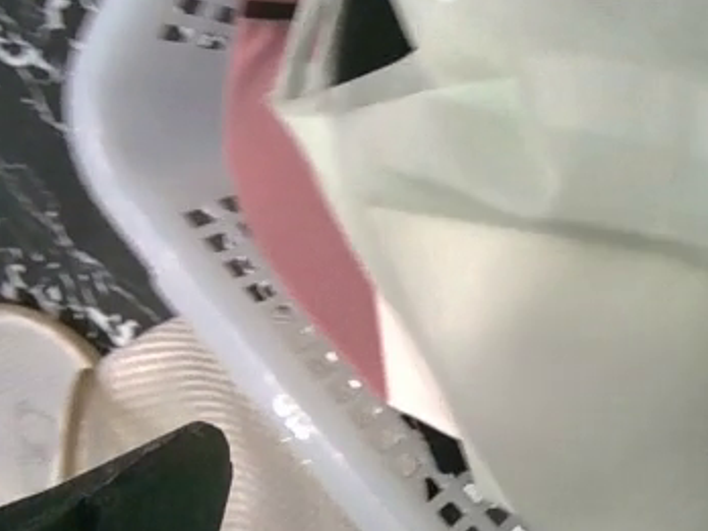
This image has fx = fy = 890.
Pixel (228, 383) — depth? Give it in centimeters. approx. 35.0 centimeters
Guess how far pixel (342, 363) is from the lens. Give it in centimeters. approx. 28.6 centimeters
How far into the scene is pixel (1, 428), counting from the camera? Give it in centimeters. approx. 51.6 centimeters
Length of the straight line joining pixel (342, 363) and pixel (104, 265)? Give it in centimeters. approx. 21.5 centimeters
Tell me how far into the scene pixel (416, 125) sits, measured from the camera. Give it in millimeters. approx. 176 millimeters
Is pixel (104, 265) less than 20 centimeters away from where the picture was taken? no
